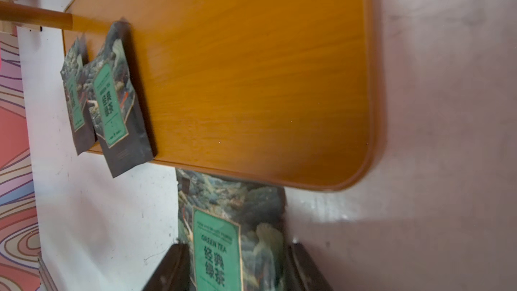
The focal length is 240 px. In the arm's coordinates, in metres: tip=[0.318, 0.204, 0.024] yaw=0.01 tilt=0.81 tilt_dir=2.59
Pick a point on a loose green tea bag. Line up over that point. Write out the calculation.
Loose green tea bag: at (231, 253)
Where the gripper would land: (251, 252)
Gap right in the picture ≈ -0.011 m
Gap up in the picture ≈ -0.004 m
Picture right, in the arm's axes = (cos(yaw), sin(yaw)) = (cos(0.01), sin(0.01)) = (1.000, 0.010)
Picture up, in the arm's axes = (-sin(yaw), cos(yaw)) = (-0.010, 1.000)
Move = gap right × picture right + gap up × picture up = -0.011 × (1.000, 0.010) + (-0.004) × (-0.010, 1.000) = (-0.011, -0.004) m
New position = tip + move = (0.318, 0.204) + (-0.011, -0.004) = (0.307, 0.200) m
Distance to move = √((-0.011)² + (-0.004)²) = 0.012 m
Lined up to begin with (within 0.02 m)? 0.012 < 0.02, so yes
